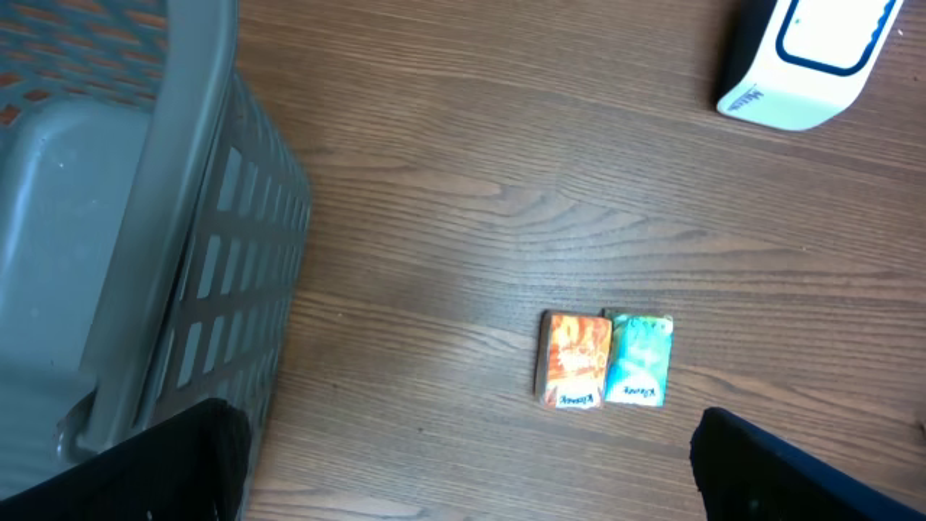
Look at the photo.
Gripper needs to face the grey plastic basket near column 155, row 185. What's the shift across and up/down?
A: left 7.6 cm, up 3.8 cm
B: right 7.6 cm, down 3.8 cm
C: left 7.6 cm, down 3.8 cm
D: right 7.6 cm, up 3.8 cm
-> A: left 7.6 cm, up 3.8 cm
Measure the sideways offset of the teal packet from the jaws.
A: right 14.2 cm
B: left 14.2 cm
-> A: right 14.2 cm
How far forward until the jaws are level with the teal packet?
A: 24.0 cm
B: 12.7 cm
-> A: 24.0 cm
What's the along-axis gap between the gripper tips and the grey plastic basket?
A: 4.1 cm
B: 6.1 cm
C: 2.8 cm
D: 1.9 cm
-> A: 4.1 cm
